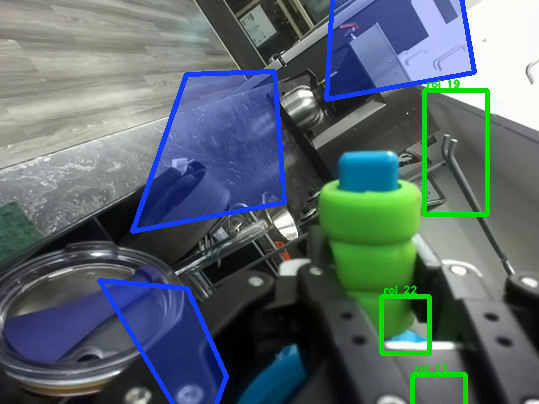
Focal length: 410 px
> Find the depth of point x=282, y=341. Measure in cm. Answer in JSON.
{"value_cm": 12.0}
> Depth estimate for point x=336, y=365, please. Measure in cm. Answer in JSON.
{"value_cm": 8.2}
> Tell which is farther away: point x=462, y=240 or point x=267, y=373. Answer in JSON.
{"value": "point x=462, y=240"}
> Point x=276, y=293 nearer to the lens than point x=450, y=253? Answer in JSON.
{"value": true}
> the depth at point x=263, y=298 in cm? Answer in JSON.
{"value_cm": 11.4}
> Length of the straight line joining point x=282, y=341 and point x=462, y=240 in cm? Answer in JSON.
{"value_cm": 102.0}
